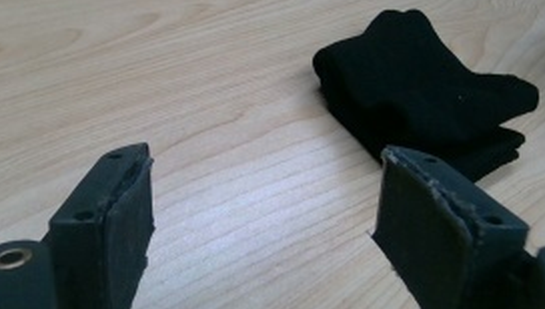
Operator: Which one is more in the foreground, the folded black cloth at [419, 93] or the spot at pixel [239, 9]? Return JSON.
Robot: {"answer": "folded black cloth at [419, 93]"}
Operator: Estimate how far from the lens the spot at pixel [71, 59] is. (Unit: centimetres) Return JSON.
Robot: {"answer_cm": 21.8}
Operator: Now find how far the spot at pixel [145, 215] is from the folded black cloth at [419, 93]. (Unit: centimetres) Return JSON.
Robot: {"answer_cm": 16.8}
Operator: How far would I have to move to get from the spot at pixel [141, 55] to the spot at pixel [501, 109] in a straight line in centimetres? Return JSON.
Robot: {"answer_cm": 18.6}
